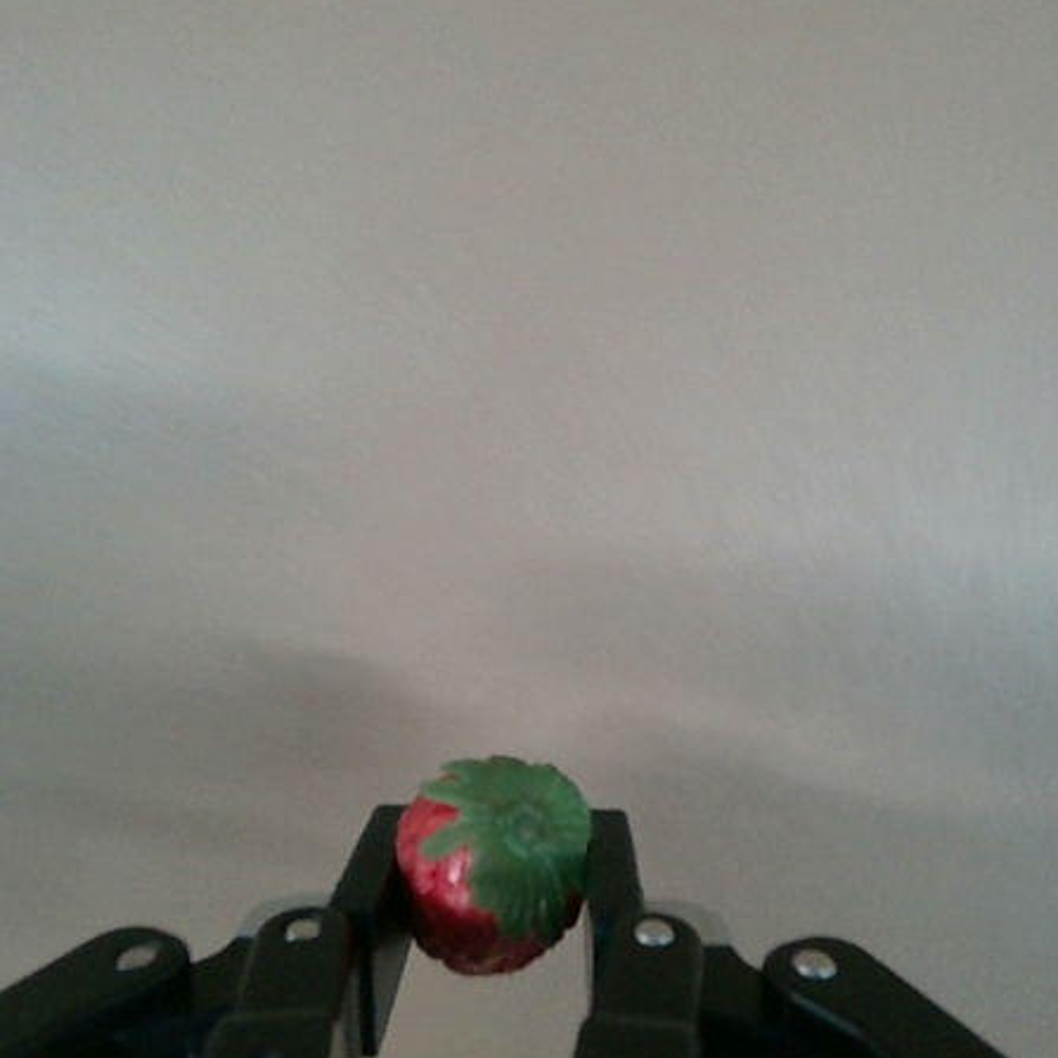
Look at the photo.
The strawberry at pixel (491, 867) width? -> 2.8 centimetres.
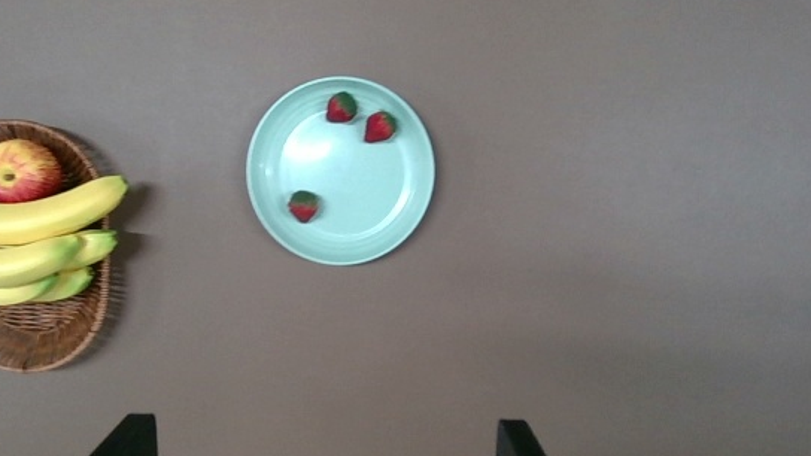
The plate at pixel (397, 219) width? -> 20.0 centimetres.
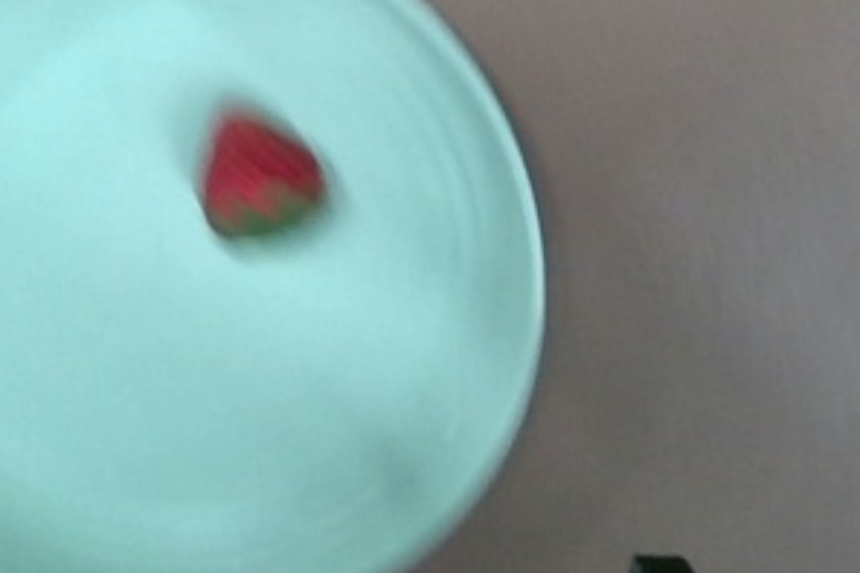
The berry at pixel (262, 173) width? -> 3.1 centimetres.
